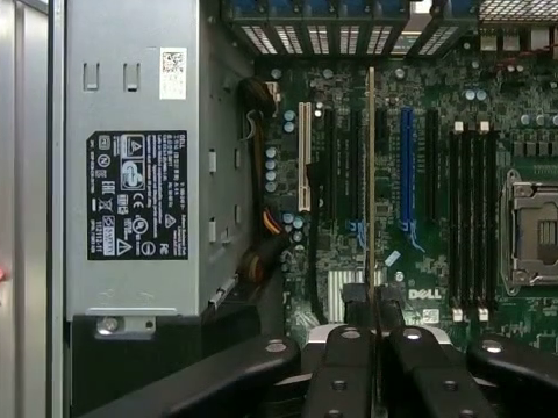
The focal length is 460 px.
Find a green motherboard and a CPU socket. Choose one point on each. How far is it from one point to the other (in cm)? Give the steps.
Green motherboard: at (485, 132), depth ~ 35.9 cm
CPU socket: at (548, 243), depth ~ 37.0 cm
Offset across the image ~ 10.5 cm
Depth offset = 37.0 - 35.9 = 1.1 cm
Distance = sqrt(offset across the image**2 + depth offset**2) = sqrt(10.5**2 + 1.1**2) = 10.6 cm
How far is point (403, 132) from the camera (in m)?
0.36
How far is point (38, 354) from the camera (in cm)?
38.0
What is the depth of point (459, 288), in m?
0.37
